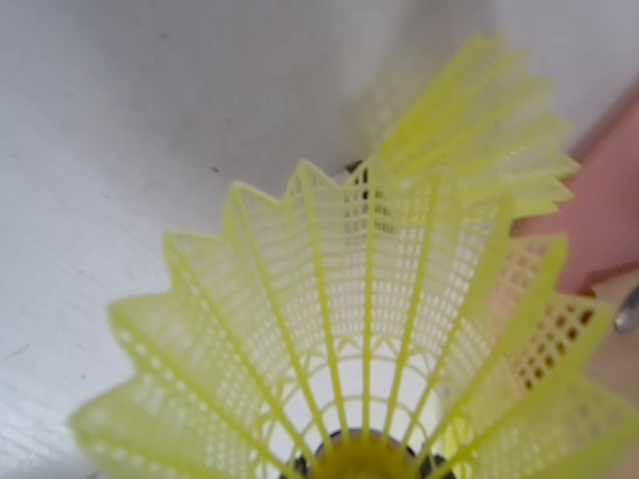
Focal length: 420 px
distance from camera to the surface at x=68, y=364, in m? 0.133 m
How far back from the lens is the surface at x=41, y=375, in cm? 13.1 cm
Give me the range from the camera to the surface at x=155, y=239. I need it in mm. 134 mm
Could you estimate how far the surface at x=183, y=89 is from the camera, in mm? 128 mm
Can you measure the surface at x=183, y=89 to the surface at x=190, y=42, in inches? 0.5 in
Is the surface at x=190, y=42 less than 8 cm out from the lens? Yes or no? no
